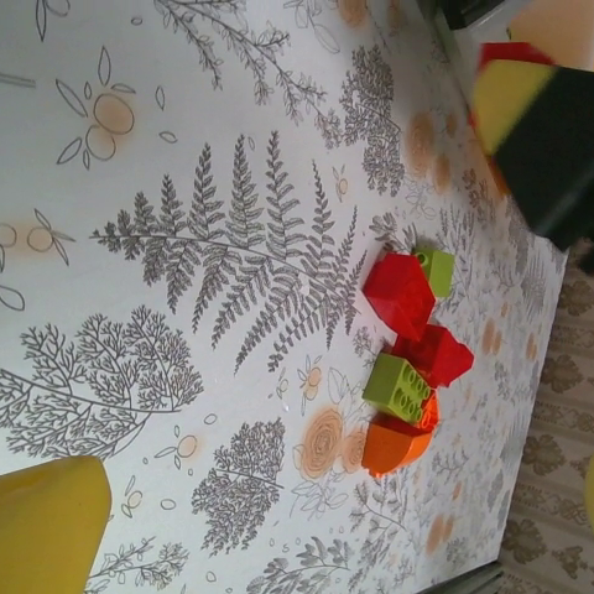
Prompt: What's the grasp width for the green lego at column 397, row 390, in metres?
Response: 0.034 metres

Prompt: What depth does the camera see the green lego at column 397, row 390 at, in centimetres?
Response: 29.5 centimetres

